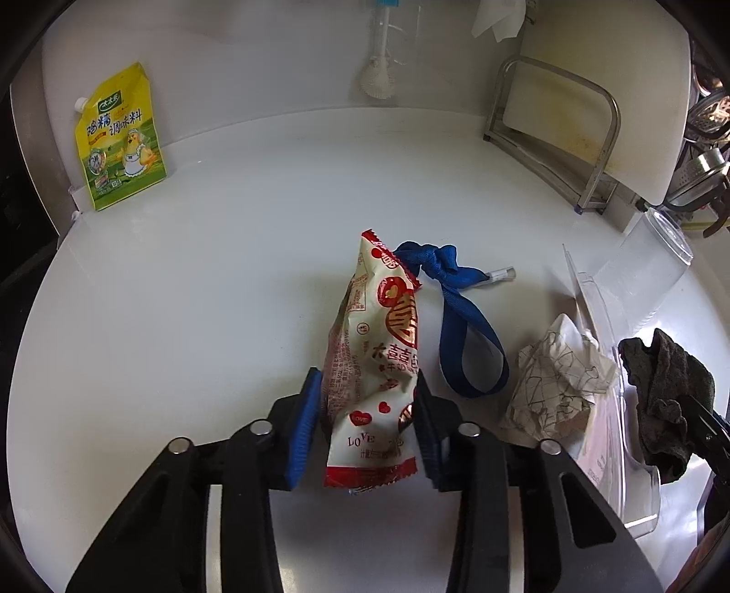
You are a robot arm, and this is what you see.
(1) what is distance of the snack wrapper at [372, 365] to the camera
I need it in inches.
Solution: Roughly 4.4 in
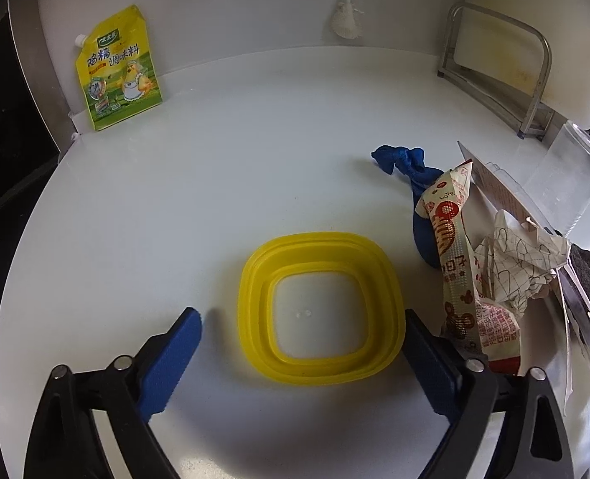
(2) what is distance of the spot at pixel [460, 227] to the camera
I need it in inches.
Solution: Roughly 3.7 in
